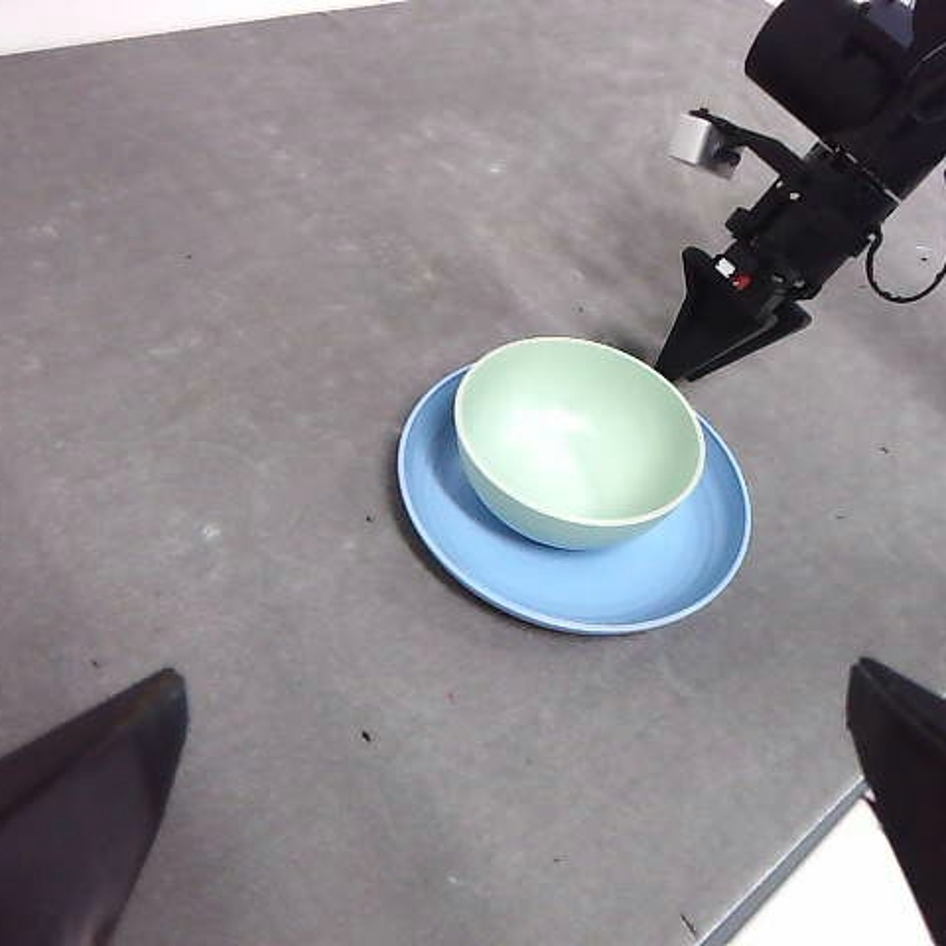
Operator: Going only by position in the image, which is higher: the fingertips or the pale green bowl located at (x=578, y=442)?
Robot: the pale green bowl located at (x=578, y=442)
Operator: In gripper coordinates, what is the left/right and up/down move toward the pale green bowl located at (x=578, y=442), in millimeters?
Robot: 33 to the right and 97 down
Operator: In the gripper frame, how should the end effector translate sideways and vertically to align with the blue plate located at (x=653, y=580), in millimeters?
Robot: 69 to the right and 150 down
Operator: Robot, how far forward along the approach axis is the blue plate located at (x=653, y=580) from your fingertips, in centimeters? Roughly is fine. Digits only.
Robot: 32
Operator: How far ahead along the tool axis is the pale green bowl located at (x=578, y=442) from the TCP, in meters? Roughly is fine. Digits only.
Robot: 0.40
